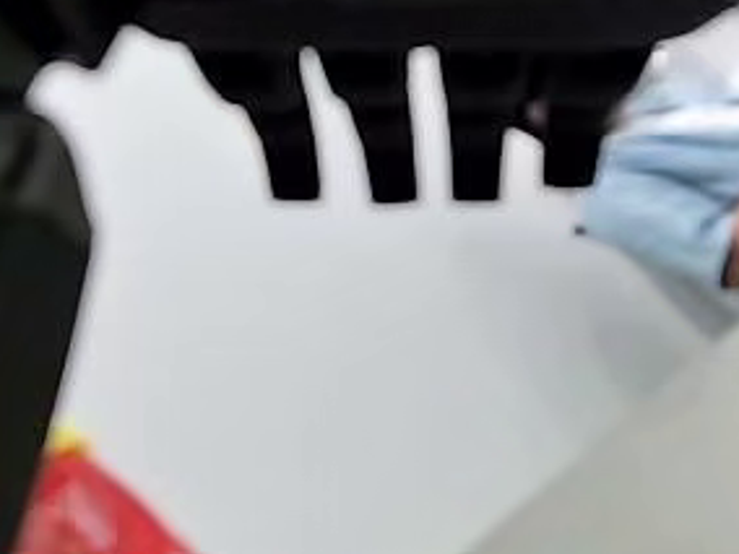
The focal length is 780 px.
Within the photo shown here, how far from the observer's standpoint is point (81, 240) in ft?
0.225

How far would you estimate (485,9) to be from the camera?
63mm

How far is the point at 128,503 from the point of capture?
0.582 ft

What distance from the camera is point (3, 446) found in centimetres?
7.0

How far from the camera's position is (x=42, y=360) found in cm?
7.0

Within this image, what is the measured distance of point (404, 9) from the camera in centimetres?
6.3

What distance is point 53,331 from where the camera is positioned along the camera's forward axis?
0.229ft

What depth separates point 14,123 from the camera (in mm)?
62
